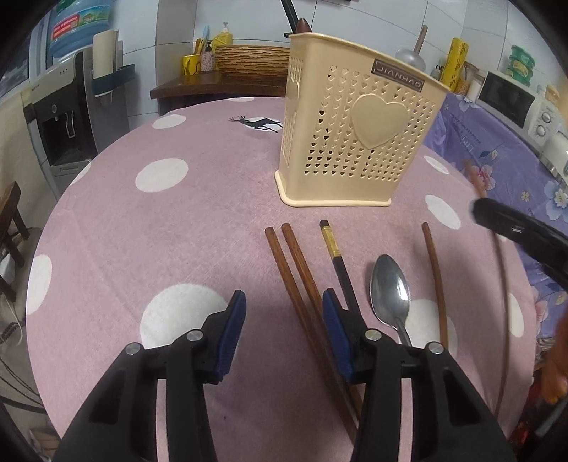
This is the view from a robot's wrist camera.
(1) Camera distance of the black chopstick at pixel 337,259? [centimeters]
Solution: 16.9 cm
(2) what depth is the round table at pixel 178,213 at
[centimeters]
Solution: 18.5 cm
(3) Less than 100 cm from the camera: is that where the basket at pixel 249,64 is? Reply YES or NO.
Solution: YES
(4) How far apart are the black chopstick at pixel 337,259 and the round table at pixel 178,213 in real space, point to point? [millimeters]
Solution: 148 mm
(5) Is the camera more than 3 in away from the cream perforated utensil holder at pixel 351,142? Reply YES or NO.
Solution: YES
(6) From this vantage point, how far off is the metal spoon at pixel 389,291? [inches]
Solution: 5.6 in
